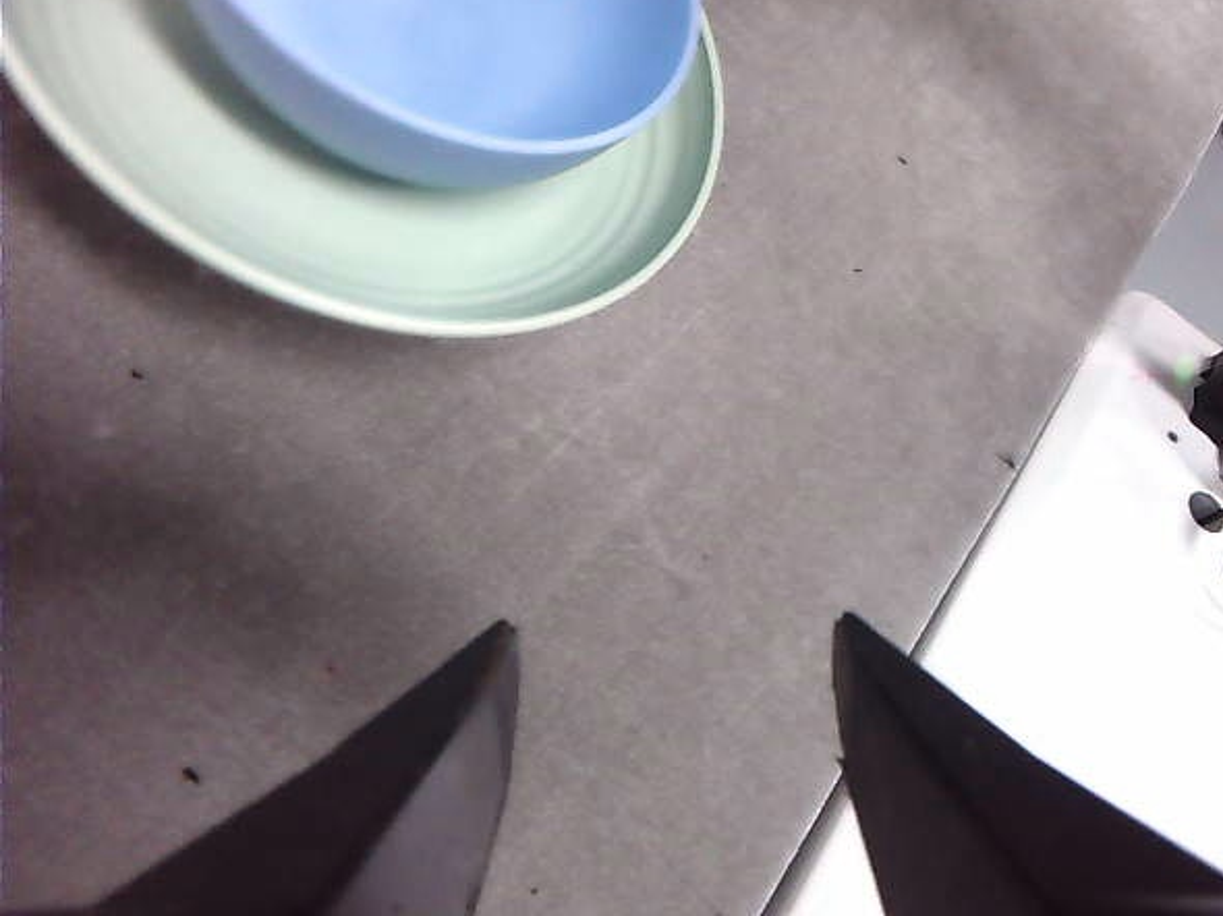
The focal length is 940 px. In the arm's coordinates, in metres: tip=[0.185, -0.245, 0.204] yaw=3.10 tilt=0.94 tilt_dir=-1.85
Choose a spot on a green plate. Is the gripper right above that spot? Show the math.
Green plate: pixel (108, 61)
Going straight down, the gripper lands at: (493, 840)
Offset right in the picture ≈ -0.144 m
Offset up in the picture ≈ 0.202 m
Picture right, in the arm's axes = (cos(yaw), sin(yaw)) = (cos(3.10), sin(3.10)) = (-0.999, 0.042)
Picture up, in the arm's axes = (-sin(yaw), cos(yaw)) = (-0.042, -0.999)
Move = offset right × picture right + offset up × picture up = -0.144 × (-0.999, 0.042) + 0.202 × (-0.042, -0.999) = (0.135, -0.208) m
New position = tip + move = (0.185, -0.245) + (0.135, -0.208) = (0.320, -0.453) m
Length of the move = √(0.135² + (-0.208)²) = 0.248 m
Lined up (within 0.02 m)? 0.248 ≥ 0.02, so no
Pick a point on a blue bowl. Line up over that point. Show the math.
Blue bowl: pixel (452, 54)
Going straight down, the gripper lands at: (493, 840)
Offset right in the picture ≈ -0.048 m
Offset up in the picture ≈ 0.255 m
Picture right, in the arm's axes = (cos(yaw), sin(yaw)) = (cos(3.10), sin(3.10)) = (-0.999, 0.042)
Picture up, in the arm's axes = (-sin(yaw), cos(yaw)) = (-0.042, -0.999)
Move = offset right × picture right + offset up × picture up = -0.048 × (-0.999, 0.042) + 0.255 × (-0.042, -0.999) = (0.037, -0.257) m
New position = tip + move = (0.185, -0.245) + (0.037, -0.257) = (0.222, -0.502) m
Length of the move = √(0.037² + (-0.257)²) = 0.260 m
Lined up before moving (within 0.02 m)? 0.260 ≥ 0.02, so no
